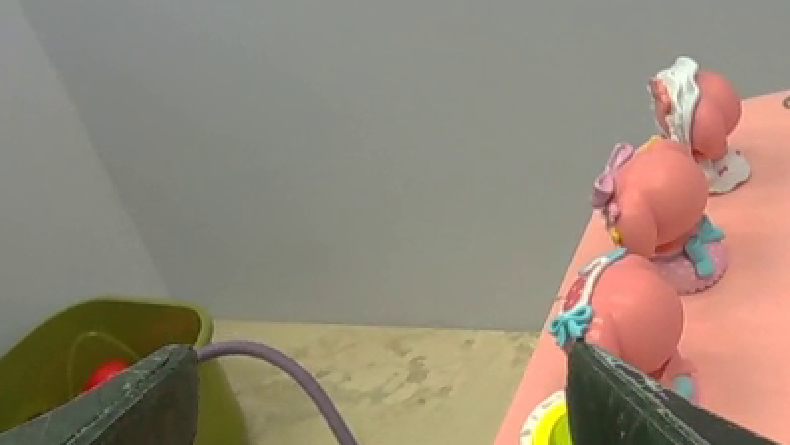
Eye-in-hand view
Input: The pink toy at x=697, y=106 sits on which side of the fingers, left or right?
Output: Right.
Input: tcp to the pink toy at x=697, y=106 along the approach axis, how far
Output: 19.3 cm.
